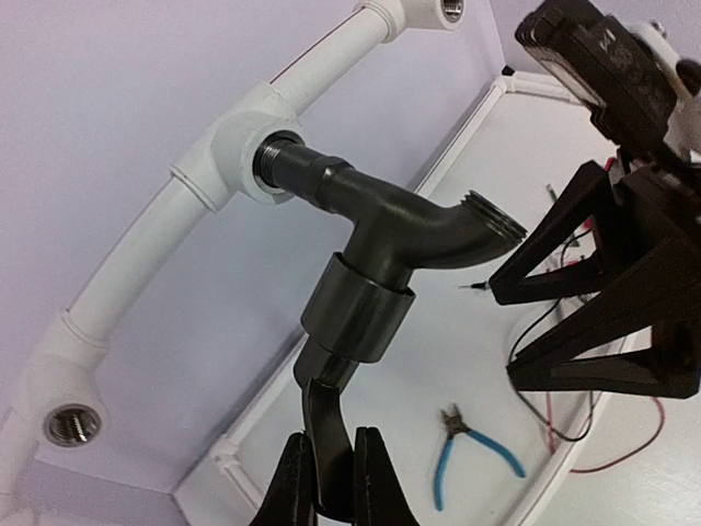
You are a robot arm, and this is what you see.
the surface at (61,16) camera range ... 237 mm
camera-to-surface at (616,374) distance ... 108 mm
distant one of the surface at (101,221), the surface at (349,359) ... The surface at (101,221)
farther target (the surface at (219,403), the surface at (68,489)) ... The surface at (219,403)
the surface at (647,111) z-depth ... 75 mm
